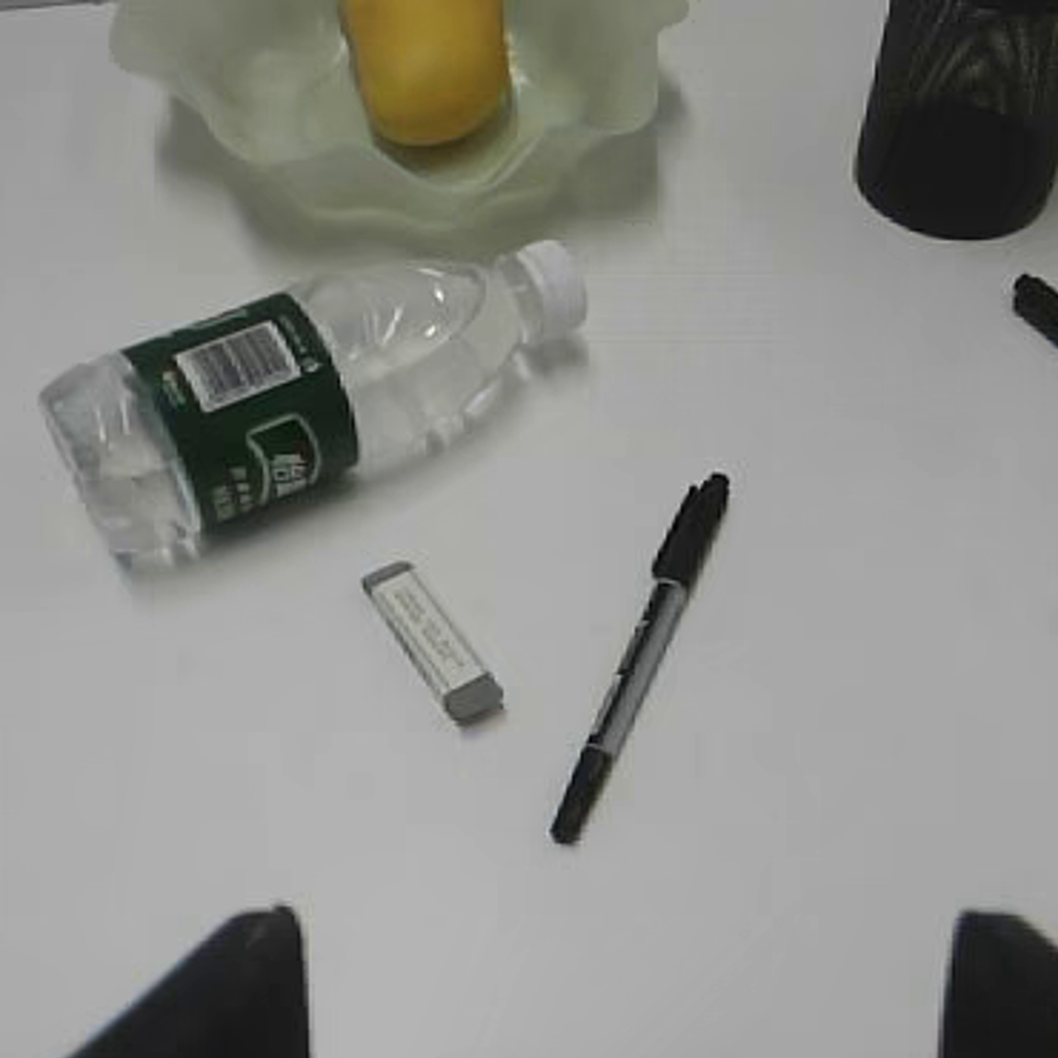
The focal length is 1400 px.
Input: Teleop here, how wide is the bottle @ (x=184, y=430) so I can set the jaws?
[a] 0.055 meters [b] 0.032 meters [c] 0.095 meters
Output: a
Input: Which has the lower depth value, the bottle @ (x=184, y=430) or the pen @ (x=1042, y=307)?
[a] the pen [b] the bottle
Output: b
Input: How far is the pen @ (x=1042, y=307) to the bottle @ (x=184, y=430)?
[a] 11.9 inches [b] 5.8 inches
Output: a
